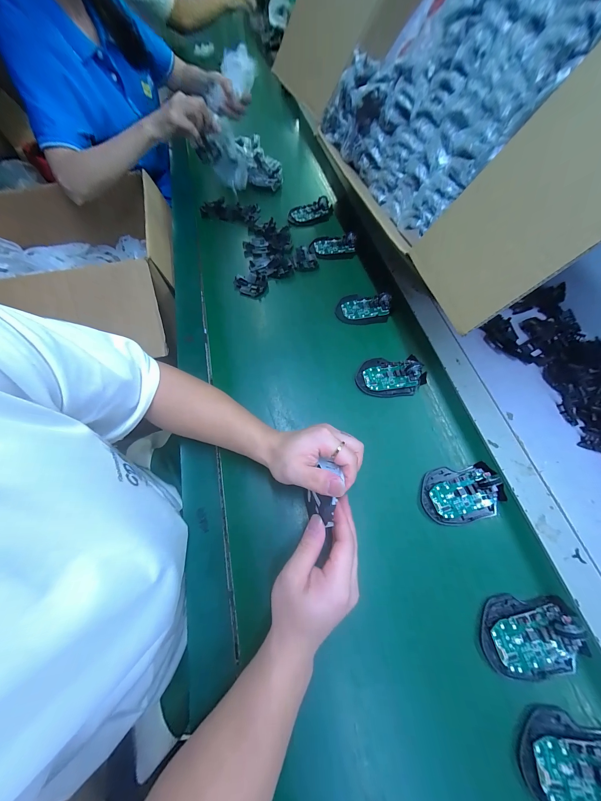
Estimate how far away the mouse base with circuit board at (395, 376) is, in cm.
43.7
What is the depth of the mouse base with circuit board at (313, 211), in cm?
62.9
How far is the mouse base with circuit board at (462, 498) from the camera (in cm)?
35.4
